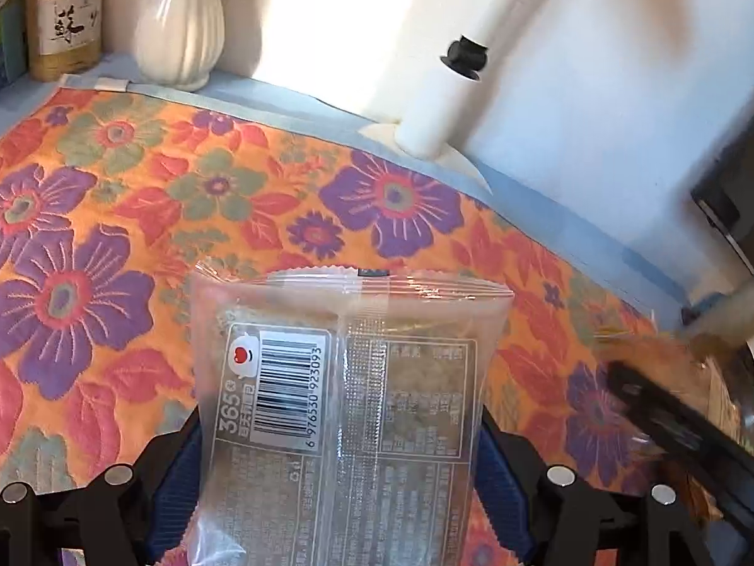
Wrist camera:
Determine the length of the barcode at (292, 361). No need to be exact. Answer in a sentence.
The estimated length of the barcode at (292, 361) is 3 cm.

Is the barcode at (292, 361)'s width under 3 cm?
Yep

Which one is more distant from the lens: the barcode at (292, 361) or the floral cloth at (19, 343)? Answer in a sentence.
Of the two, the barcode at (292, 361) and the floral cloth at (19, 343), the farther is the floral cloth.

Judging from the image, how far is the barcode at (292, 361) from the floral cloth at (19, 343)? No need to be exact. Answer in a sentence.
The barcode at (292, 361) and the floral cloth at (19, 343) sit about 19 cm from each other.

